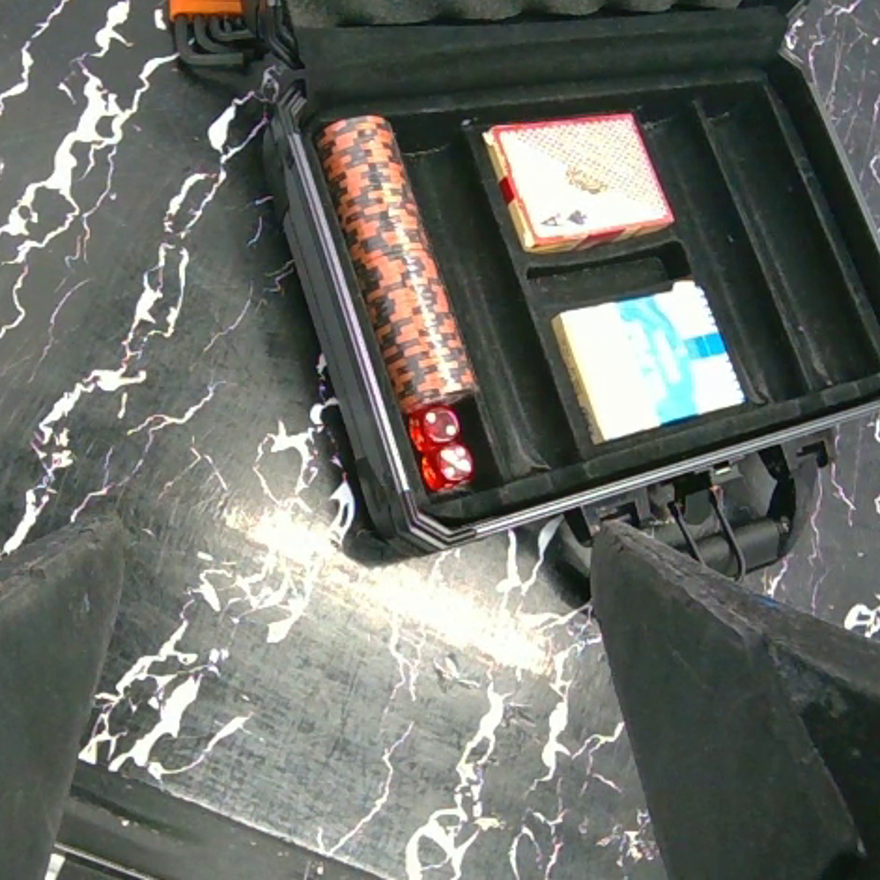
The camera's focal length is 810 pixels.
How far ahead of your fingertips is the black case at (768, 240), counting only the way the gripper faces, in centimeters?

31.0 cm

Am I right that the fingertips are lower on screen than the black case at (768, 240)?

yes

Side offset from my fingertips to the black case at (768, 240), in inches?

right: 9.4 in

